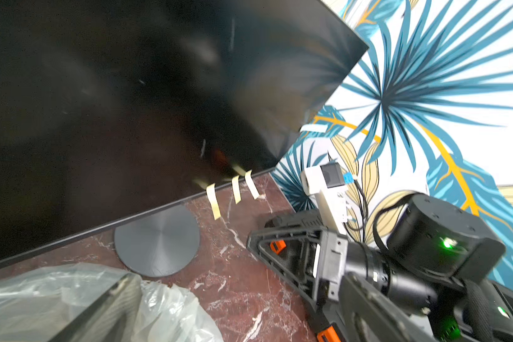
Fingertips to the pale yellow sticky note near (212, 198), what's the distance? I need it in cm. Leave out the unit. 35.8
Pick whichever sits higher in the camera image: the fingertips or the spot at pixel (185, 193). the spot at pixel (185, 193)
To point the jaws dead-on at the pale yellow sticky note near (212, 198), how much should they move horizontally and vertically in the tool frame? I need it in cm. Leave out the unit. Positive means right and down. [-5.9, 17.9]
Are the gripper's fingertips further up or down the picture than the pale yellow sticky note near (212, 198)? down
